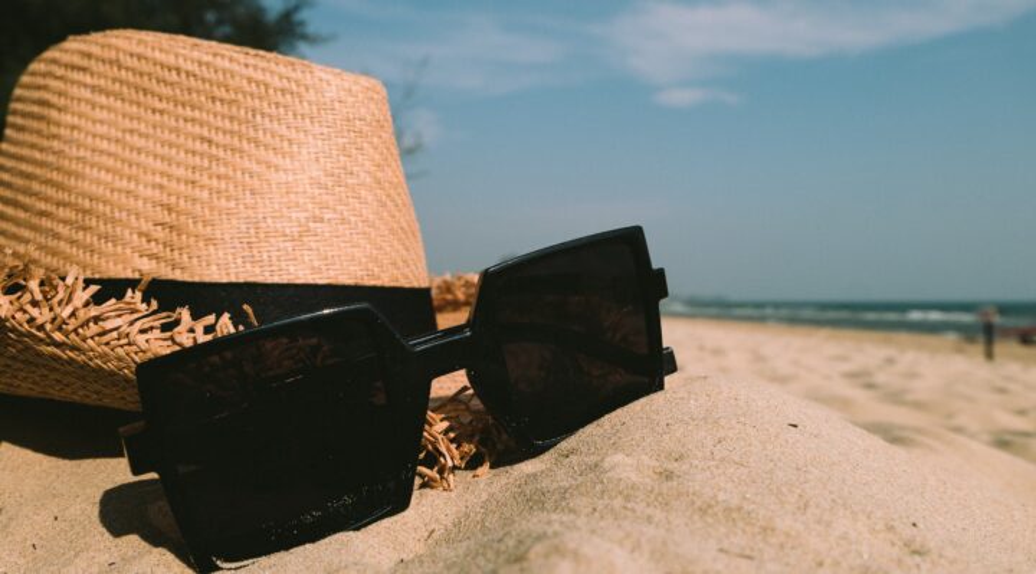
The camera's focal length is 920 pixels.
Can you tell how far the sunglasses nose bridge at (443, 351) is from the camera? ~8.8 in.
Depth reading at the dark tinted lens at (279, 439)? ~8.4 in.
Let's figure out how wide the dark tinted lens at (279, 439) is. ~2.4 in.
